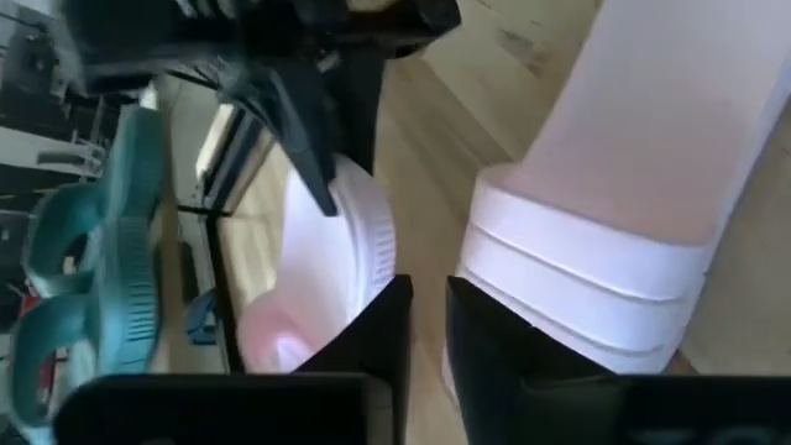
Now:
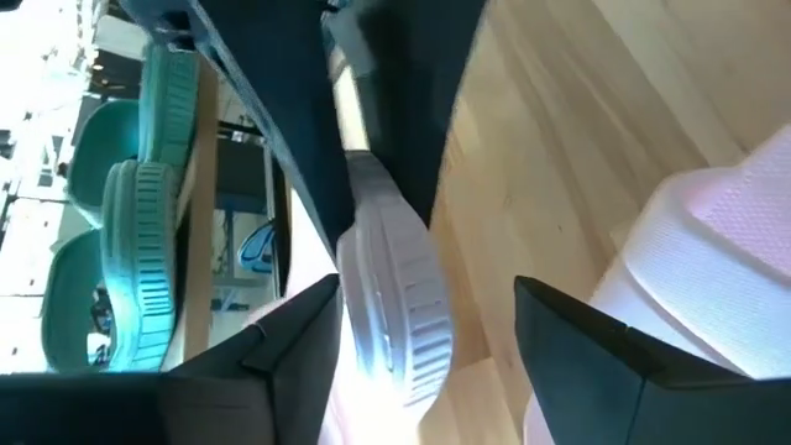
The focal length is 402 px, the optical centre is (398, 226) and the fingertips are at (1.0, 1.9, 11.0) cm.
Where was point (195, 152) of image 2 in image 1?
[158, 216]
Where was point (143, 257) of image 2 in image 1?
[134, 292]
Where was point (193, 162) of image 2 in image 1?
[158, 221]
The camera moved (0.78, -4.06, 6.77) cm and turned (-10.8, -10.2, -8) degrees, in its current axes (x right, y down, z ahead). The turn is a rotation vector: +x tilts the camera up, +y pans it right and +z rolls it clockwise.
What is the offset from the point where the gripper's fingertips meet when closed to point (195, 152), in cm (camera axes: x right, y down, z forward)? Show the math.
Match in image 1: (158, 216)
Lens distortion: small
With the camera's turn undone = (158, 216) rotated by (10.8, 10.2, 8) degrees = (250, 116)
Shift in x = 250 - 195 = 55 px
Pixels from centre = 250 - 398 = -148 px
Depth = (focal length * move right - pixels from centre * move ahead) / shift = (402 * 0.78 - (-148) * 6.77) / 55 = (313.56 - (-1001.96)) / 55 = 1315.52 / 55 = 23.9 cm
Right of the camera = (x - centre x) * depth / focal length = (195 - 398) * 23.9 / 402 = -12.1 cm
Down from the camera = (y - centre y) * depth / focal length = (152 - 226) * 23.9 / 402 = -4.4 cm
Offset = (right, down, depth) - fingertips = (-12.1, -4.4, 23.9) - (1.0, 1.9, 11.0) = (-13.1, -6.3, 12.9) cm
Between the fingers? no
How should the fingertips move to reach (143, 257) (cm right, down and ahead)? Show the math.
Match in image 1: (134, 292)
Lens distortion: small
With the camera's turn undone = (134, 292) rotated by (10.8, 10.2, 8) degrees = (227, 184)
Shift in x = 227 - 143 = 84 px
Pixels from centre = 227 - 398 = -171 px
Depth = (focal length * move right - pixels from centre * move ahead) / shift = (402 * 0.78 - (-171) * 6.77) / 84 = (313.56 - (-1157.67)) / 84 = 1471.23 / 84 = 17.5 cm
Right of the camera = (x - centre x) * depth / focal length = (143 - 398) * 17.5 / 402 = -11.1 cm
Down from the camera = (y - centre y) * depth / focal length = (257 - 226) * 17.5 / 402 = 1.3 cm
Offset = (right, down, depth) - fingertips = (-11.1, 1.3, 17.5) - (1.0, 1.9, 11.0) = (-12.1, -0.6, 6.5) cm
Between the fingers? no
